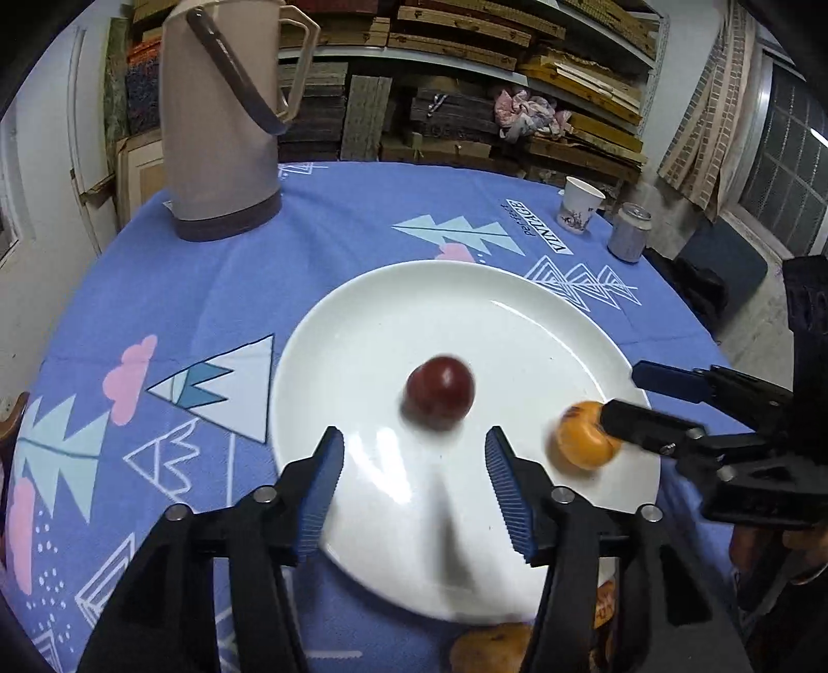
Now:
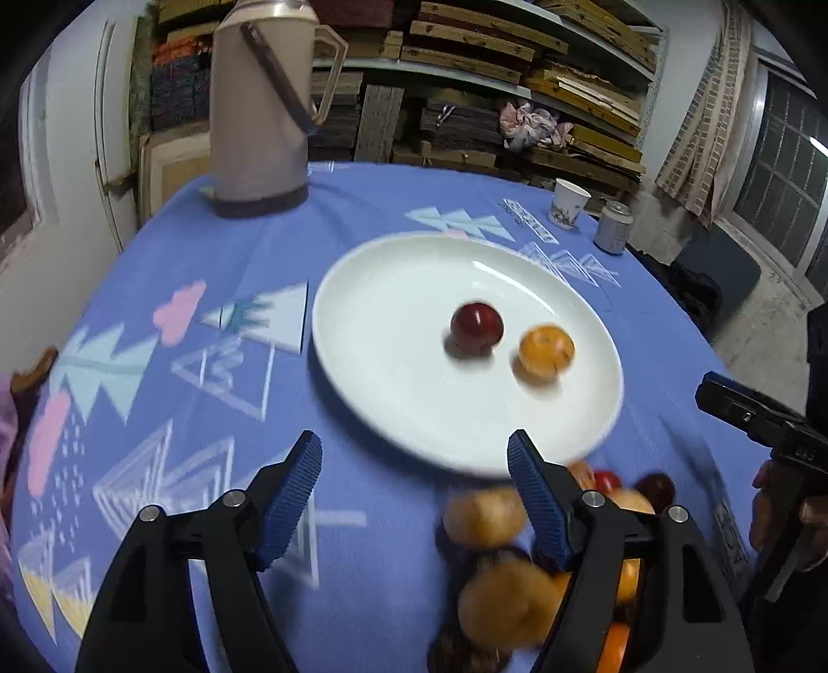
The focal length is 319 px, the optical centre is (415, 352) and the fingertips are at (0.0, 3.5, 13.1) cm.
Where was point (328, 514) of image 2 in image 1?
[320, 653]
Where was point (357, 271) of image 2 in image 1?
[329, 323]
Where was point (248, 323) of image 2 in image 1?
[204, 396]
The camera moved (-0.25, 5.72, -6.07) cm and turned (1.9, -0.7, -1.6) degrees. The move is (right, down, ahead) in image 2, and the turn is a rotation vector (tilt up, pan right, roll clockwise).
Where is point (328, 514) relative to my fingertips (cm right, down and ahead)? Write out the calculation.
In image 1: (320, 653)
Lens distortion: too large to triangulate
Estimated depth ≈ 15.8 cm
Right of the camera ≈ -4.9 cm
Down from the camera ≈ 9.1 cm
Offset = (right, down, depth) − fingertips = (-4.9, 9.1, 15.8) − (0.0, 3.5, 13.1) = (-4.9, 5.6, 2.7) cm
If I closed now, would that point be between the fingertips? no
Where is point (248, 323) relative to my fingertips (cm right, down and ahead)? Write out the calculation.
In image 1: (204, 396)
Lens distortion: too large to triangulate
Estimated depth ≈ 24.6 cm
Right of the camera ≈ -14.3 cm
Down from the camera ≈ -2.5 cm
Offset = (right, down, depth) − fingertips = (-14.3, -2.5, 24.6) − (0.0, 3.5, 13.1) = (-14.3, -6.0, 11.5) cm
If I closed now, would that point be between the fingertips? no
